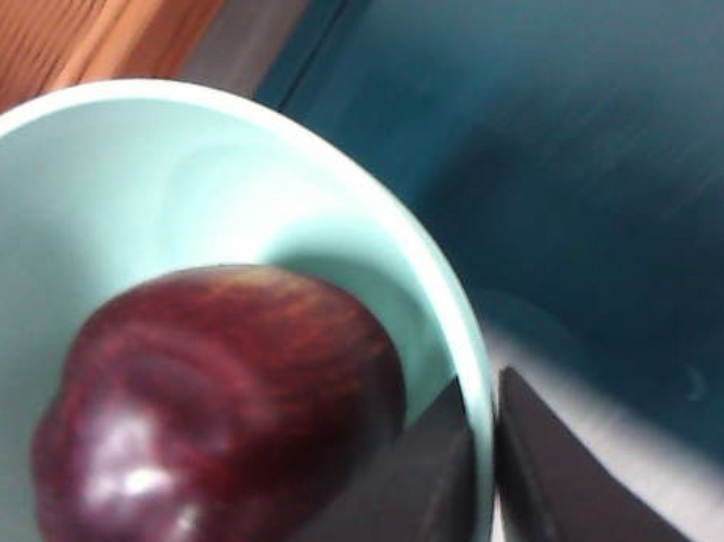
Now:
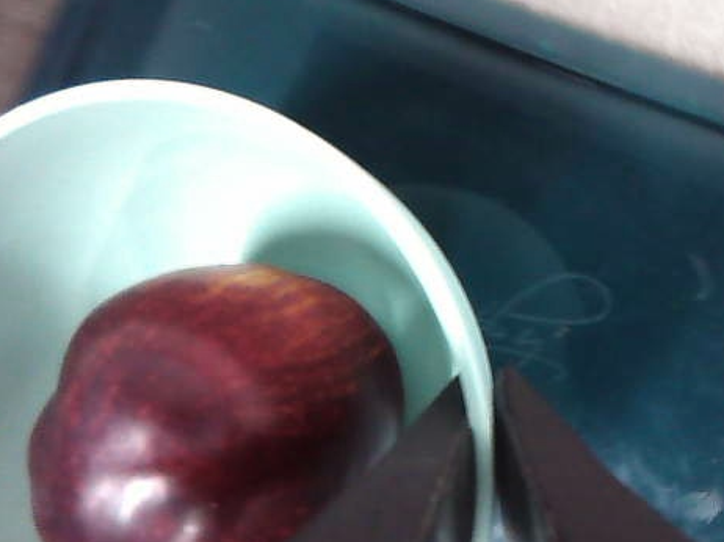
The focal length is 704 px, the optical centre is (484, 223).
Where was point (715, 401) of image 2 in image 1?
out of view
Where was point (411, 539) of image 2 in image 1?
on the gripper
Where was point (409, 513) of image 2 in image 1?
on the gripper
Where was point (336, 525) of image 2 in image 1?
on the gripper
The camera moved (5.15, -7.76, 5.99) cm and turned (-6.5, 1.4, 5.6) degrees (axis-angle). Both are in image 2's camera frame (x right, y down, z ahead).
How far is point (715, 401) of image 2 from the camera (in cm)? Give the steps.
Match in image 1: out of view, so can't triangulate
Depth by eye ≈ 16.8 cm
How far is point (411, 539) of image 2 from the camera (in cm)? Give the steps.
Match in image 1: it moves with the camera, so can't triangulate
Depth by eye ≈ 7.3 cm
